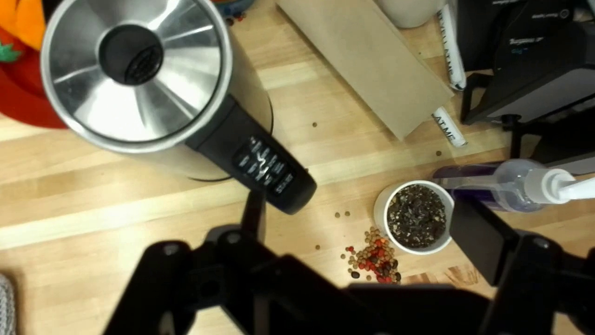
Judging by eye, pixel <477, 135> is 0.45 metres from the camera.
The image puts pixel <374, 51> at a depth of 0.43 metres.
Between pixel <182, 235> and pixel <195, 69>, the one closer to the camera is pixel <195, 69>.
